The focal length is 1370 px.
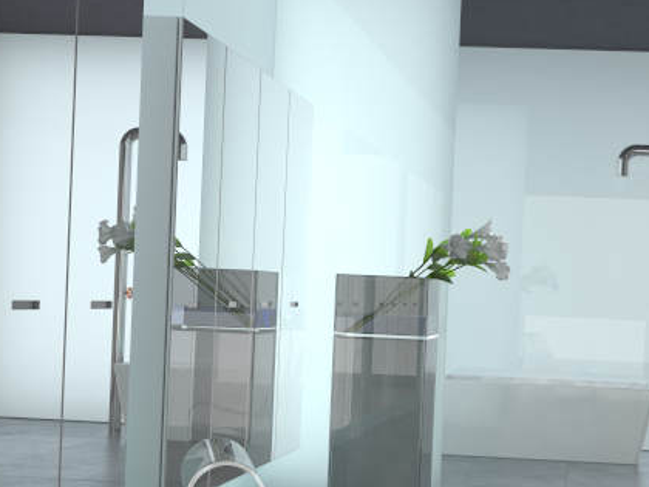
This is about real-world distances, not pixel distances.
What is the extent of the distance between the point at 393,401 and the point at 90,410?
135 inches

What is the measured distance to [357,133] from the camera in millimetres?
9398

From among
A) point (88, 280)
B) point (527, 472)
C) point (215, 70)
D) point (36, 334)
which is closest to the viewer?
point (36, 334)

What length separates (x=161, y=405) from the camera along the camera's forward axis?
246 inches

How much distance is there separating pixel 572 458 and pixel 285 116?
488 centimetres

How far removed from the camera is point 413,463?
8429mm

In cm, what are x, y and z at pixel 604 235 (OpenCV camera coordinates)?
(265, -8, 1278)

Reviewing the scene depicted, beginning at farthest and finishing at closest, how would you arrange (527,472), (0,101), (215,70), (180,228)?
1. (527,472)
2. (215,70)
3. (180,228)
4. (0,101)

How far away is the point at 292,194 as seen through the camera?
846 centimetres

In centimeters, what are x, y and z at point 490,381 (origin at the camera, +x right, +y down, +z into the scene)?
(145, 120, 1186)

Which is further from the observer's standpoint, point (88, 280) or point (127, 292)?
point (127, 292)

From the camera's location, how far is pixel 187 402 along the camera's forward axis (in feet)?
21.4

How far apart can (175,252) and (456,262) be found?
8.68 feet

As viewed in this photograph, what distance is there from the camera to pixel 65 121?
503cm

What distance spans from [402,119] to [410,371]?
6.08 feet

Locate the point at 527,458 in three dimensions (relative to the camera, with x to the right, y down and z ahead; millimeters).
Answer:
(1750, 1858, 11677)

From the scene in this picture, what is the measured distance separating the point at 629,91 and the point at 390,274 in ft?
15.0

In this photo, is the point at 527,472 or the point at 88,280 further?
the point at 527,472

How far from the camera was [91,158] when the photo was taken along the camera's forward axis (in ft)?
17.3

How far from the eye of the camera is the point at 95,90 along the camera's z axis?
5291 mm

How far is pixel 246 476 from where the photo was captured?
9167mm

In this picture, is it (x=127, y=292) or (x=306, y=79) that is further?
(x=306, y=79)

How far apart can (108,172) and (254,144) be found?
7.08ft
